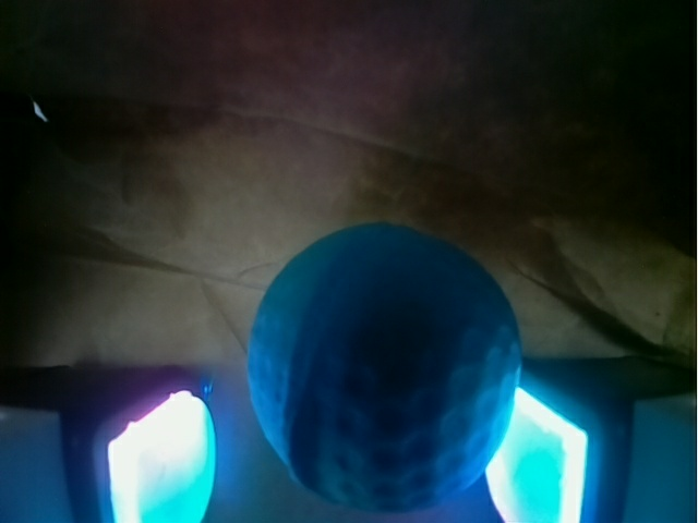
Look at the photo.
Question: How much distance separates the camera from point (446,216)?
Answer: 7.3 centimetres.

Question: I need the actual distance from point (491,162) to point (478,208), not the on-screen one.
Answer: 0.9 centimetres.

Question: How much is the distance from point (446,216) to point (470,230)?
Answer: 0.6 centimetres.

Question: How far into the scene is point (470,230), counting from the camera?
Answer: 7.4 centimetres.

